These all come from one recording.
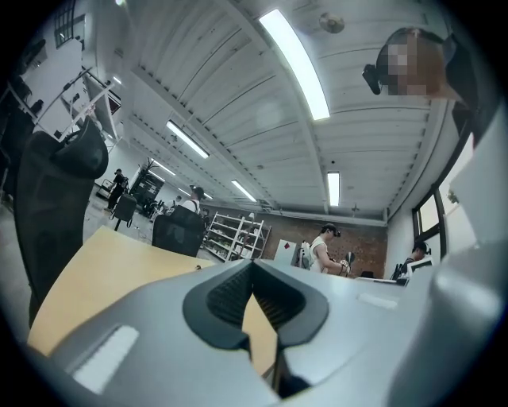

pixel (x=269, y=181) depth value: 2.79 m.
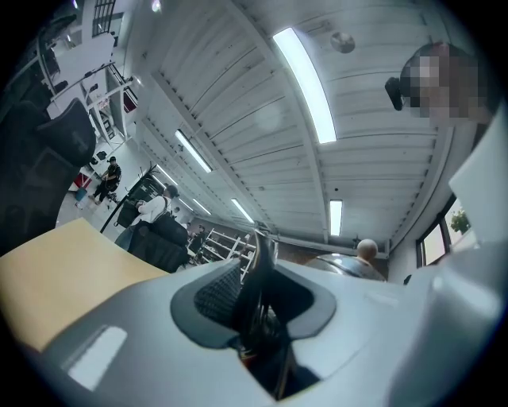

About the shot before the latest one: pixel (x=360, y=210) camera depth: 2.32 m.
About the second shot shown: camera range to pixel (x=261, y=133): 1.47 m.
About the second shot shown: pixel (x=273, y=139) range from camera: 1.47 m.
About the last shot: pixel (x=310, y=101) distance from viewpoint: 0.70 m.
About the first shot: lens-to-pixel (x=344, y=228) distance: 2.59 m.
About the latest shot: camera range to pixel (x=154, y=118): 2.06 m.
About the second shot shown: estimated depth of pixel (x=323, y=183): 1.60 m.
